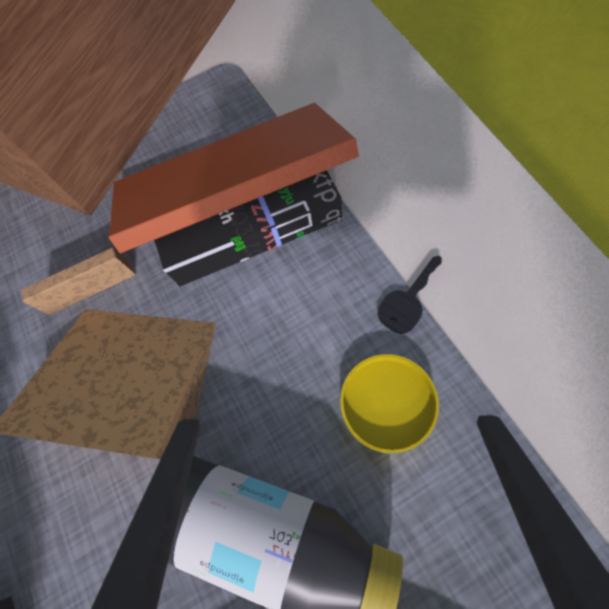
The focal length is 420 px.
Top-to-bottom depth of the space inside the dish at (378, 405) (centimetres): 0.8 cm
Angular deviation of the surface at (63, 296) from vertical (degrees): 0 degrees
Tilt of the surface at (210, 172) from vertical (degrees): 65 degrees
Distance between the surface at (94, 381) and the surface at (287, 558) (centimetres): 13.7 cm
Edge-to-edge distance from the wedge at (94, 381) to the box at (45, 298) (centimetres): 0.7 cm
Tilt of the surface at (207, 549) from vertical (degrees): 73 degrees
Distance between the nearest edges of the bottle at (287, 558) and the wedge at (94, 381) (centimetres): 1.1 cm
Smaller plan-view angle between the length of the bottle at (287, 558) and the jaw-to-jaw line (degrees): 19 degrees
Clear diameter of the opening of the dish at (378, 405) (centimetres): 4.8 cm
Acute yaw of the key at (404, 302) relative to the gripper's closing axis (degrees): 51 degrees
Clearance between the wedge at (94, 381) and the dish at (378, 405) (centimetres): 8.1 cm
